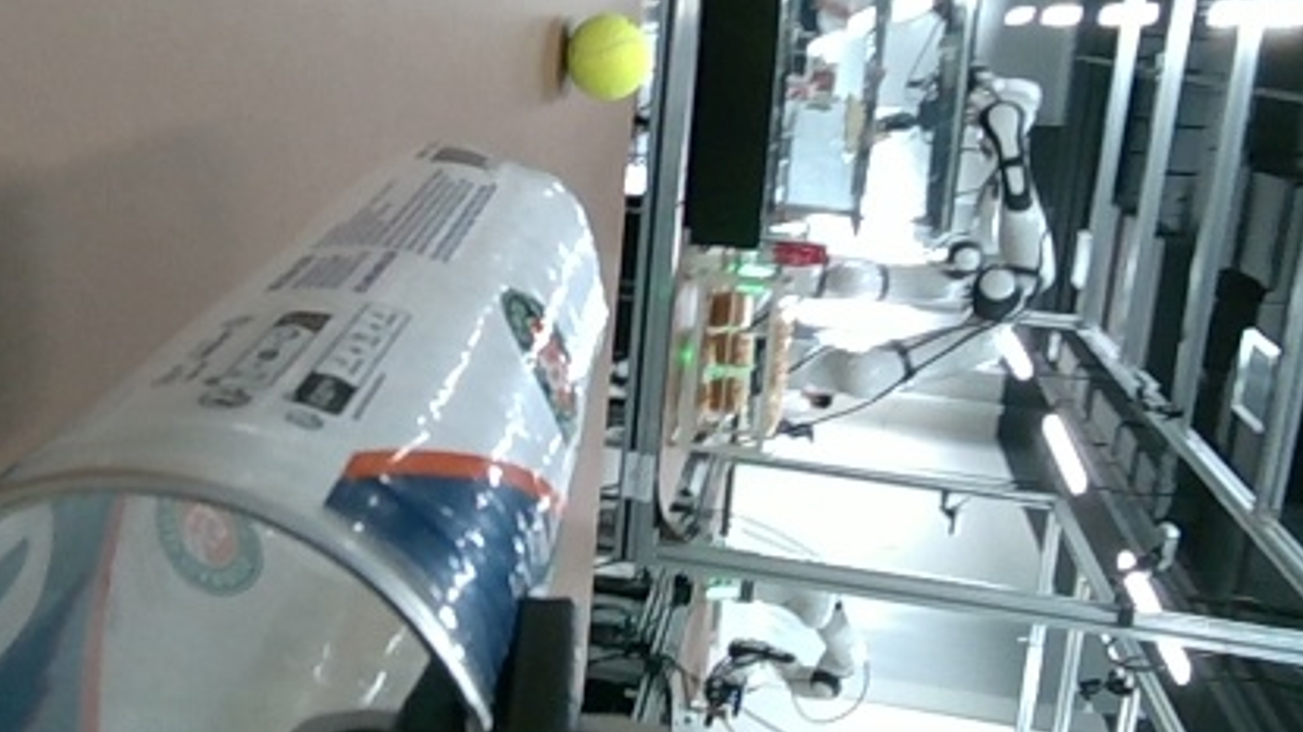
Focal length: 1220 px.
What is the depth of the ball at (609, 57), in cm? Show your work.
Actual size ~ 6.6 cm
Endpoints: (609, 14), (609, 98)
Apparent size = 98 - 14 = 84 px
Depth = focal length * actual size / apparent size = 1220 * 6.6 / 84 = 95.9 cm
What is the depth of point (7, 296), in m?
0.313
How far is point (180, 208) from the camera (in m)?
0.397
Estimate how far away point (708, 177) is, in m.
1.959
